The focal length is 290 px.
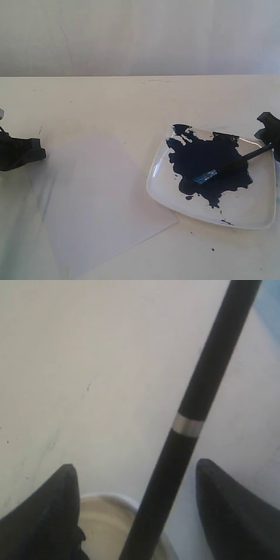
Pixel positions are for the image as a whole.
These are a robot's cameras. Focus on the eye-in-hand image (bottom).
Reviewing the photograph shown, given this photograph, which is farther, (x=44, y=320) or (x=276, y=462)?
(x=44, y=320)

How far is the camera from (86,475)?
185 mm

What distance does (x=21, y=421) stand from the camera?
25.0 centimetres

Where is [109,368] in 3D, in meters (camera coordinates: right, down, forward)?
(-0.020, -0.034, 0.189)

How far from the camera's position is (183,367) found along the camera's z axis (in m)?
0.15

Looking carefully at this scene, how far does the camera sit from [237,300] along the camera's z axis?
0.281ft

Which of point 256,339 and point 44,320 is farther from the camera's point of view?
point 44,320

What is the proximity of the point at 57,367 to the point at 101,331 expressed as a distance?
53 mm

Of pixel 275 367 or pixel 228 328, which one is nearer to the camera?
pixel 228 328

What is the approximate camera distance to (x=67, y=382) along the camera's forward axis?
21.6 cm

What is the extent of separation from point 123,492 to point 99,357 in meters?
0.09

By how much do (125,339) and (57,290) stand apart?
11.1 cm

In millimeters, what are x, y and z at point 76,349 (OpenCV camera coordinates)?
(-48, -54, 216)

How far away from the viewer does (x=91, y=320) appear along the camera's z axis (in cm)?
21.1

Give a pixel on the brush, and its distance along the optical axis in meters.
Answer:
[202, 396], 0.091 meters

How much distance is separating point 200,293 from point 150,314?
34 mm

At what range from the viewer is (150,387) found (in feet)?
0.54

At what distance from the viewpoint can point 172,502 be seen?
10.1 centimetres
